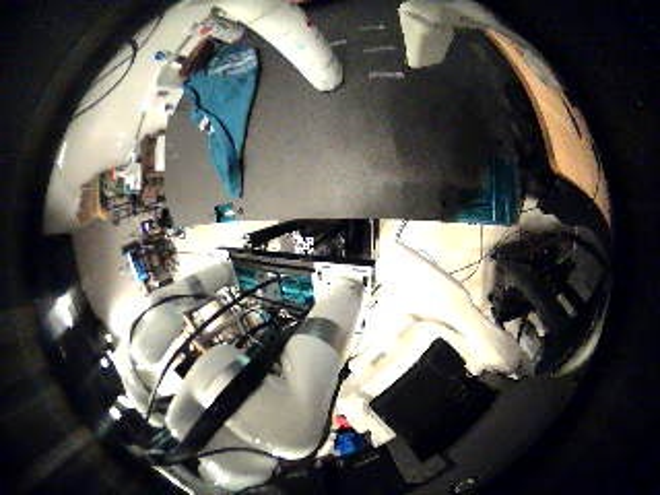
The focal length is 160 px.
real distance the surface at <322, 211> to the dark table located at <392, 145> ... 13.7 centimetres
